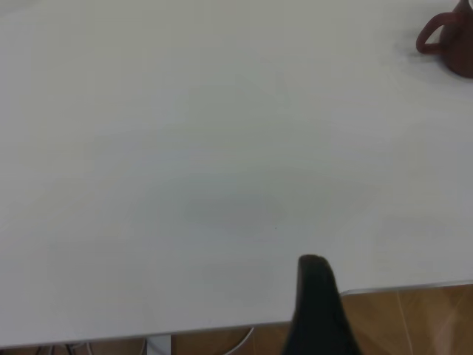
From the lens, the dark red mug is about 54.6 cm away.
